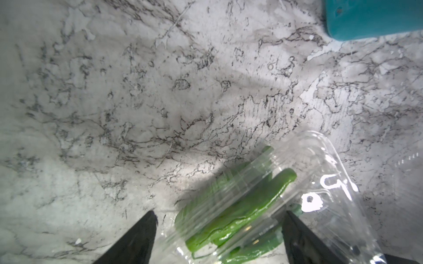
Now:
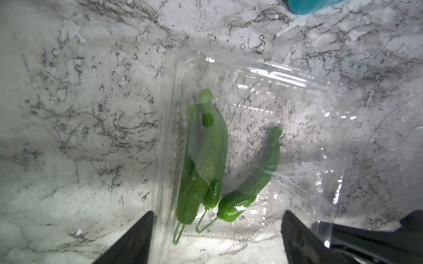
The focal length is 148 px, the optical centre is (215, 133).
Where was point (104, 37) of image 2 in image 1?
[117, 35]
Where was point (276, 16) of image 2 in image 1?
[311, 37]
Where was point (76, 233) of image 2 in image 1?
[76, 243]
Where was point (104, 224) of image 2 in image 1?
[106, 235]
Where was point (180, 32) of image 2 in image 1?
[205, 42]
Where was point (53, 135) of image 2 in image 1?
[52, 142]
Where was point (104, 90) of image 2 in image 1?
[113, 97]
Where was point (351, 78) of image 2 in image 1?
[372, 113]
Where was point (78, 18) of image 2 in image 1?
[86, 8]
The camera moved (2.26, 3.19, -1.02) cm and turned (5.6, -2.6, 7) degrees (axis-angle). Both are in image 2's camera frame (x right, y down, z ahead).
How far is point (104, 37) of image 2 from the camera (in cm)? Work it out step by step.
Same point in image 1: (117, 35)
Lens distortion: small, but non-square pixels can throw off triangulation
Depth ≈ 13.1 cm
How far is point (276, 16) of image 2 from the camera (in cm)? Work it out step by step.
Same point in image 1: (311, 37)
Lens distortion: small, but non-square pixels can throw off triangulation
Depth ≈ 15.2 cm
